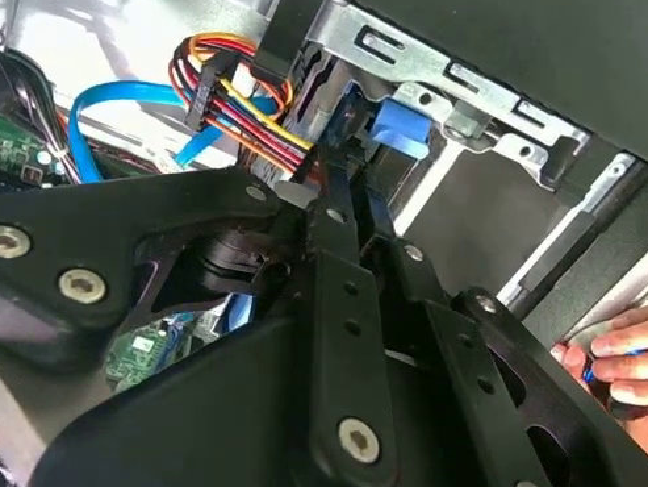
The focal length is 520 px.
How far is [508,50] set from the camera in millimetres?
123

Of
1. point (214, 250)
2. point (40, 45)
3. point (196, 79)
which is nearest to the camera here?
point (214, 250)

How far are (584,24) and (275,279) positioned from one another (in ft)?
0.306

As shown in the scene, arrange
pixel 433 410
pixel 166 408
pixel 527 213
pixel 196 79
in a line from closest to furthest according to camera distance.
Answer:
pixel 166 408, pixel 433 410, pixel 196 79, pixel 527 213

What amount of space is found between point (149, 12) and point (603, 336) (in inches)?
15.41

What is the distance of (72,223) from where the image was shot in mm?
77

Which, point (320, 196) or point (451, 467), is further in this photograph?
point (320, 196)

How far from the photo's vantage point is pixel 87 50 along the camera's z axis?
0.276 meters

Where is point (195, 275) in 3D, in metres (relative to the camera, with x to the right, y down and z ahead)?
(-0.026, 0.007, 0.107)

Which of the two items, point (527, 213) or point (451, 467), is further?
point (527, 213)

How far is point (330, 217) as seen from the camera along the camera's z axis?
119 millimetres

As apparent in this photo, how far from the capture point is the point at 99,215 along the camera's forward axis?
81mm

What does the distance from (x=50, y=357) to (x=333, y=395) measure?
3.6 cm

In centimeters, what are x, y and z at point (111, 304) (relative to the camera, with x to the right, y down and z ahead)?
(-2.8, 0.8, 6.9)

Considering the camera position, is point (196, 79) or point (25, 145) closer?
point (196, 79)

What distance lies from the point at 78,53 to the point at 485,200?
0.749ft

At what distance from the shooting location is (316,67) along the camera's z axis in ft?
0.625

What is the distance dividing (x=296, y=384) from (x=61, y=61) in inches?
10.88

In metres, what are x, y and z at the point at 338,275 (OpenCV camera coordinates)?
(0.002, 0.006, 0.093)

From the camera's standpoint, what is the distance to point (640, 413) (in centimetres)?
41.0

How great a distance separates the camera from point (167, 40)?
0.910ft

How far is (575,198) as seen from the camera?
5.94 inches
